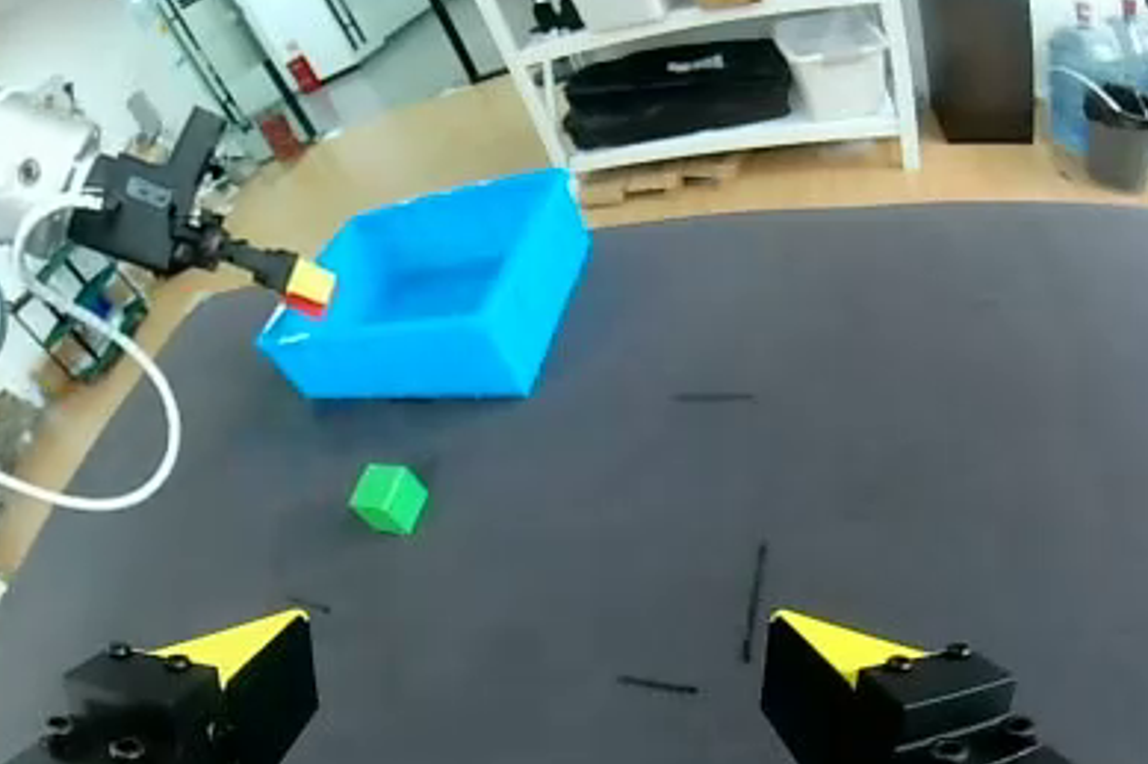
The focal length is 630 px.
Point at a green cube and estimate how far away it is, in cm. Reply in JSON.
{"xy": [391, 494], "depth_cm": 35.2}
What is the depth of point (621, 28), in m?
1.480
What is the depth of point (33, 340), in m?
3.281
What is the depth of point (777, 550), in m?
0.273
